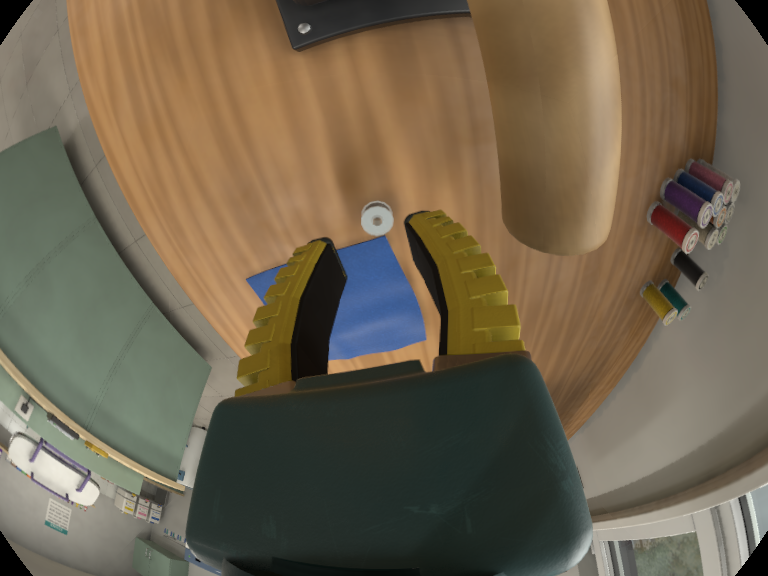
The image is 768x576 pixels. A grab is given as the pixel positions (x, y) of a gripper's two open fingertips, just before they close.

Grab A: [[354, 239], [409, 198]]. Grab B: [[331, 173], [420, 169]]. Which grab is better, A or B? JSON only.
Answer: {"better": "A", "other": "misses"}

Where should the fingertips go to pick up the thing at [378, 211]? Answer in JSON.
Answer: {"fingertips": [[345, 218], [410, 214]]}

